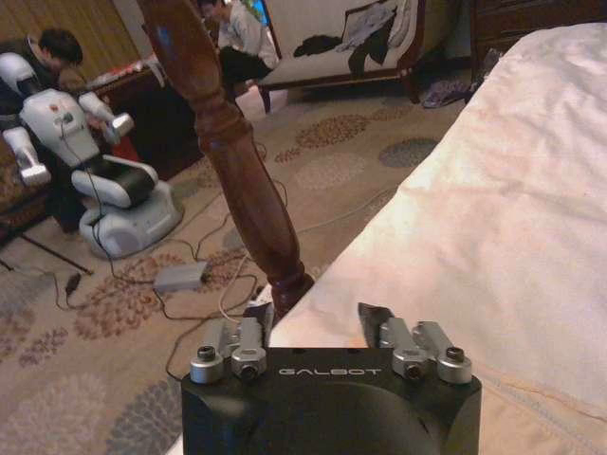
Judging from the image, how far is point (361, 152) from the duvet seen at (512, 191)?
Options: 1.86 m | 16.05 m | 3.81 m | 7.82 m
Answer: 1.86 m
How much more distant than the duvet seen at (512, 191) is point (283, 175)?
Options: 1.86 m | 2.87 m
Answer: 1.86 m
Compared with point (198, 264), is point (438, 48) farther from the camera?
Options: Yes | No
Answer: Yes
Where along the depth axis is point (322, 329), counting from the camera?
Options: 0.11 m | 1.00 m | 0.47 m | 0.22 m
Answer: 0.47 m
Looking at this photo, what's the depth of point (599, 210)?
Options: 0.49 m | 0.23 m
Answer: 0.49 m
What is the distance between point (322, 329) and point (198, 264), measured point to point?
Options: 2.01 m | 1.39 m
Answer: 1.39 m
